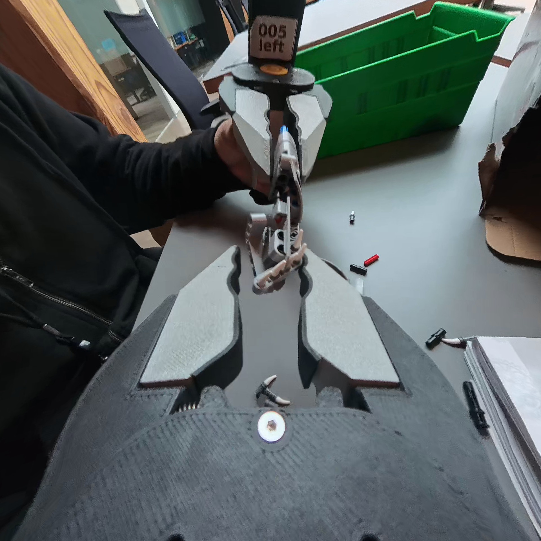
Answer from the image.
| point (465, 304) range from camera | 7 inches |
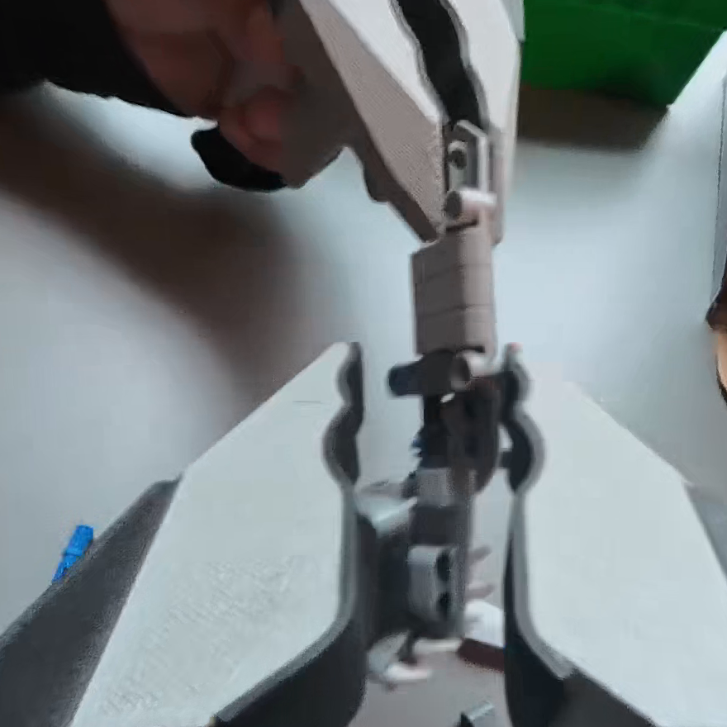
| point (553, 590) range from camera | 3 inches |
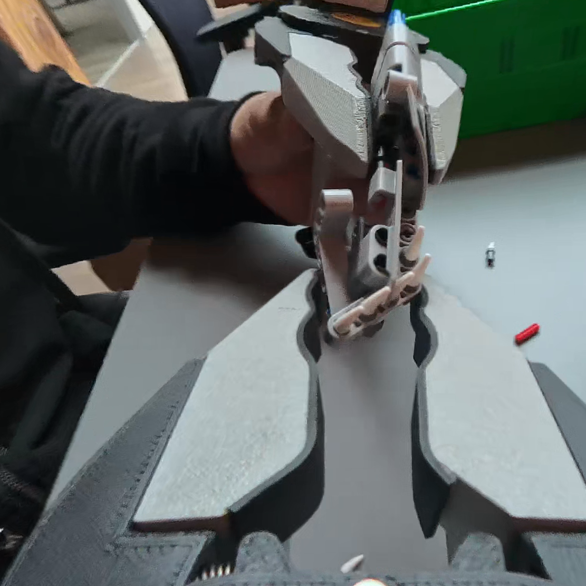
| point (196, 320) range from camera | 12 inches |
